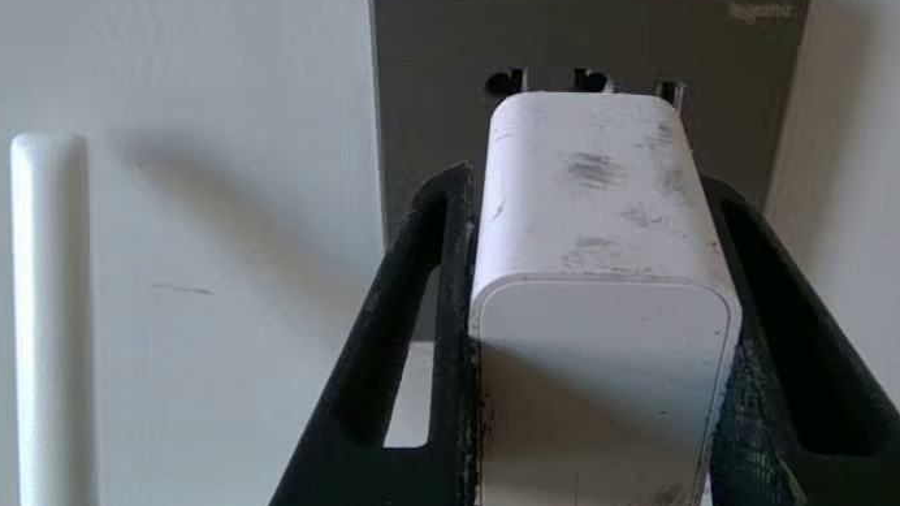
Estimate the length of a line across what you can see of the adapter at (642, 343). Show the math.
Real size ≈ 2.9 cm
Edge pixels: (475, 338), (735, 346)
Apparent size = √((735 - 475)² + (346 - 338)²) = 260 px
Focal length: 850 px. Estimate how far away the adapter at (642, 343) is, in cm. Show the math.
Depth = focal length × real size / apparent size = 850 × 2.9 / 260 = 9.5 cm
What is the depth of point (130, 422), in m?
0.221
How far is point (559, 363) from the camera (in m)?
0.096
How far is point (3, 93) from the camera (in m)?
0.175
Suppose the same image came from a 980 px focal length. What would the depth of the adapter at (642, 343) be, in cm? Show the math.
Depth = focal length × real size / apparent size = 980 × 2.9 / 260 = 10.9 cm
